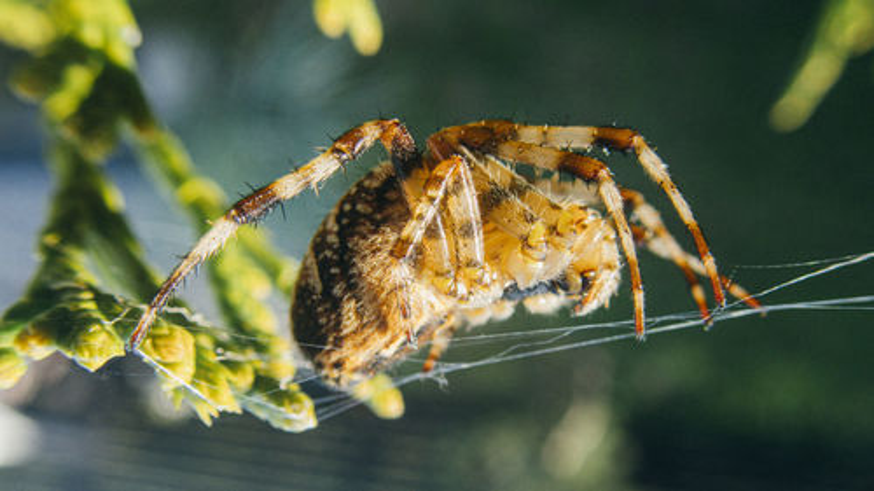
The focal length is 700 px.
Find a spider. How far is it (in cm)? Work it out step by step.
Location: (460, 240)
Edges: (161, 287), (686, 208)
Size in the image = √((686 - 161)² + (287 - 208)²) = 531 px
Actual size ≈ 2.2 cm
Depth = focal length × actual size / size in the image = 700 × 2.2 / 531 = 2.9 cm
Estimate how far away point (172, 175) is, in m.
0.037
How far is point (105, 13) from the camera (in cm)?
3.6
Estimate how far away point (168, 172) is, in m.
0.037
